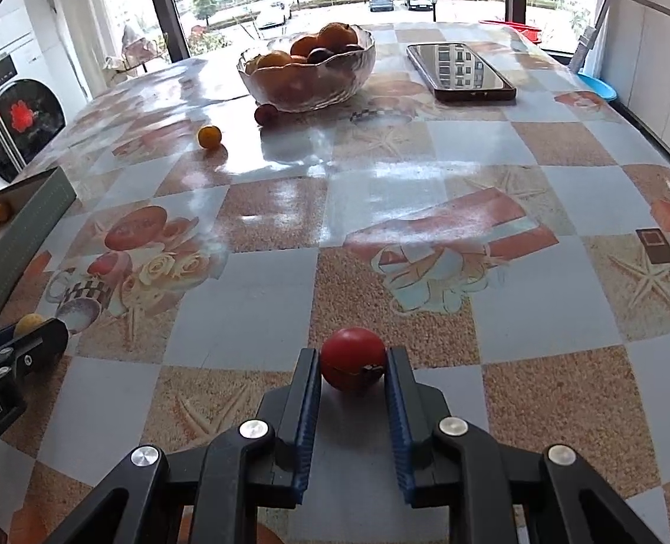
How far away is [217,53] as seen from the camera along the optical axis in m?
0.531

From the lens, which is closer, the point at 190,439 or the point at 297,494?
the point at 297,494

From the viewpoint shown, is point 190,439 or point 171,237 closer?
point 190,439

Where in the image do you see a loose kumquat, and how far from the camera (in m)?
(209, 137), 0.261 m

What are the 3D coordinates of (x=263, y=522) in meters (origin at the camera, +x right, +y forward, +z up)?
(-0.024, 0.097, -0.082)

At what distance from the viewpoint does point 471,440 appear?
0.070m

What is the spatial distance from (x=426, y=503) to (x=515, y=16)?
1.978 m

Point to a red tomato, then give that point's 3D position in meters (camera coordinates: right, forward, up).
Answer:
[354,359], at (0.006, 0.113, -0.028)

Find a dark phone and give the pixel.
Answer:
(460, 72)

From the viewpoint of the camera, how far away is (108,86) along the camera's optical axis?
4.433 feet

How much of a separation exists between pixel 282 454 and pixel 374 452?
47 mm

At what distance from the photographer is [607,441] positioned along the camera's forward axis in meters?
0.091

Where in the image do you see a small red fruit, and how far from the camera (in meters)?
(265, 113), 0.267 meters

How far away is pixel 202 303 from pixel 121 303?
0.179ft

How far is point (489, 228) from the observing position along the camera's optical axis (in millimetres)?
165

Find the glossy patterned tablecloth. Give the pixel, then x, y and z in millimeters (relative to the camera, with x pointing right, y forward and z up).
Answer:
[419,280], at (36, 153, -4)

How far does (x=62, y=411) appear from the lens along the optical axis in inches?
5.19

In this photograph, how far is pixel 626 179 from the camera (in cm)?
17.2

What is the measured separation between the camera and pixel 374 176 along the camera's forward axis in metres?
0.207

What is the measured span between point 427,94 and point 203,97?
25.4 centimetres

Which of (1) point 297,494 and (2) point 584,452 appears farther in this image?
(2) point 584,452

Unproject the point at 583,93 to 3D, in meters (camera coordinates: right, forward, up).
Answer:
(0.235, 0.254, 0.171)
